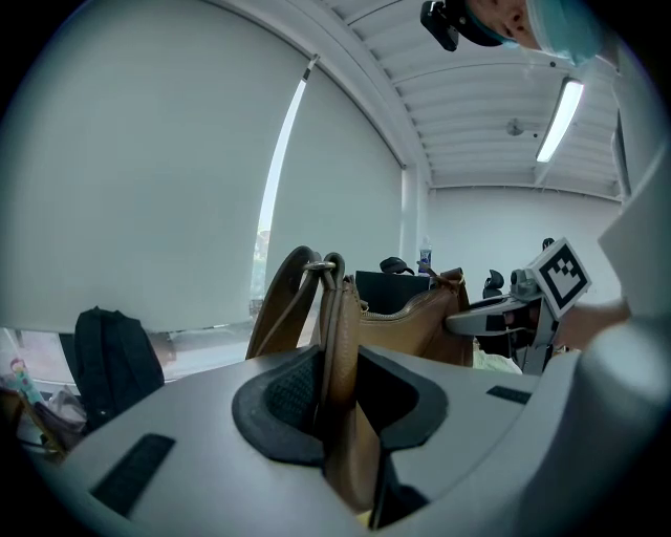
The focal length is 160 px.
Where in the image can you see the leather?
[404, 314]

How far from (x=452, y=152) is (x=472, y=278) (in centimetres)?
207.3

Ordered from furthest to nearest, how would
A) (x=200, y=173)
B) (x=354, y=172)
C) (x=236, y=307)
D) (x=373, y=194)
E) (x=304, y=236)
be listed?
1. (x=373, y=194)
2. (x=354, y=172)
3. (x=304, y=236)
4. (x=236, y=307)
5. (x=200, y=173)

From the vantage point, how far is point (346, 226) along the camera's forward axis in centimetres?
111.2

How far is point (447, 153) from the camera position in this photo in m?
1.86

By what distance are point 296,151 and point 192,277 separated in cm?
78.9

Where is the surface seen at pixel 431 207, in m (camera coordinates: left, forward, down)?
(-1.814, 2.636, -1.119)

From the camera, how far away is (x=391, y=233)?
5.805ft

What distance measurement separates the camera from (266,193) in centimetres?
66.8

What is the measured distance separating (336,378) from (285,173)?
865mm

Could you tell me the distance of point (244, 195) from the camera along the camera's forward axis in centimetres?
59.4

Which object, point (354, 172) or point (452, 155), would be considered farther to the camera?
point (452, 155)

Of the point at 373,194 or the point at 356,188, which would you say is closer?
the point at 356,188

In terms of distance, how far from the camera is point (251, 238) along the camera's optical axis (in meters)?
0.65

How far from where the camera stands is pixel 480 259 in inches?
83.13

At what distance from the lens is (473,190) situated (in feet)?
7.12

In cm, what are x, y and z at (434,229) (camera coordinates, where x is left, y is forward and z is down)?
(-180.8, 258.7, -67.5)

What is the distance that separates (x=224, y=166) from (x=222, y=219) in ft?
0.73
